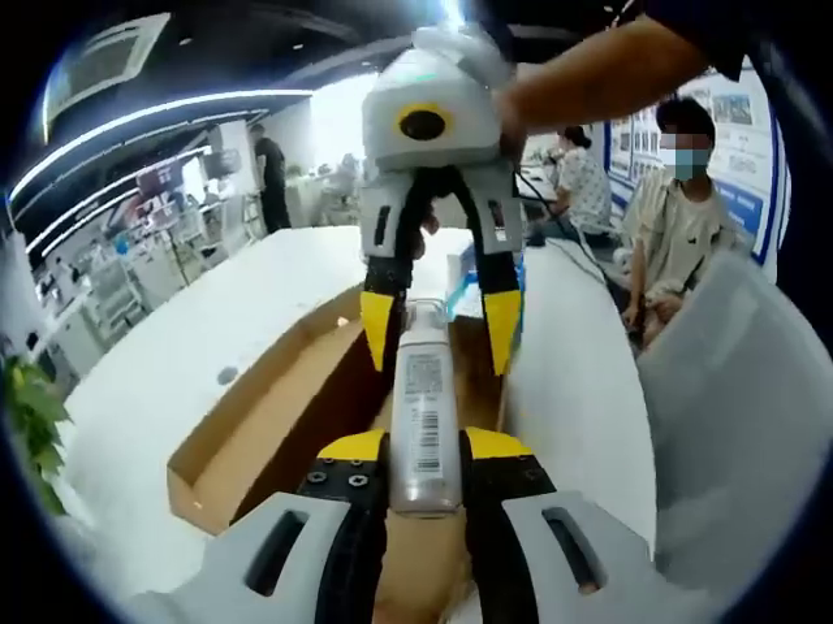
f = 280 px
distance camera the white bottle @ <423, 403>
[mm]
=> approx. 107 mm
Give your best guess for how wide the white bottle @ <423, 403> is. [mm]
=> approx. 26 mm
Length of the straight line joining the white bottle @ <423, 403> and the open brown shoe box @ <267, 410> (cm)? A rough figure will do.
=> approx. 24 cm
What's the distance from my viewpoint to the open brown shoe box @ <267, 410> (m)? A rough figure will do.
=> approx. 0.25 m
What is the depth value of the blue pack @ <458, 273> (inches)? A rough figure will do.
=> approx. 20 in
